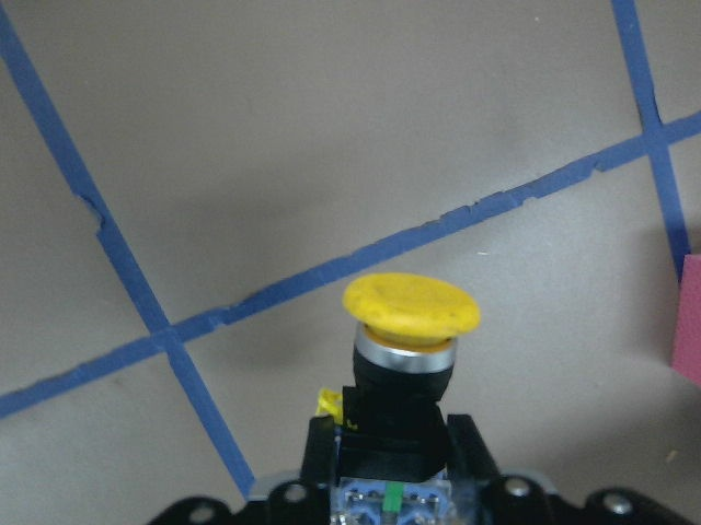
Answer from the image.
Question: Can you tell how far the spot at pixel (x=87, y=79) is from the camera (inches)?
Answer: ~7.9 inches

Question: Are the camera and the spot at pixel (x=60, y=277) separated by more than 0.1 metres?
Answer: Yes

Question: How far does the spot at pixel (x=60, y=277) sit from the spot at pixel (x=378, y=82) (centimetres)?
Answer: ~15.8 centimetres

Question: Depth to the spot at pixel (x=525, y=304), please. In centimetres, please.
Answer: ~24.0 centimetres

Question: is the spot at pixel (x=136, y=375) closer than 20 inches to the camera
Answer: Yes

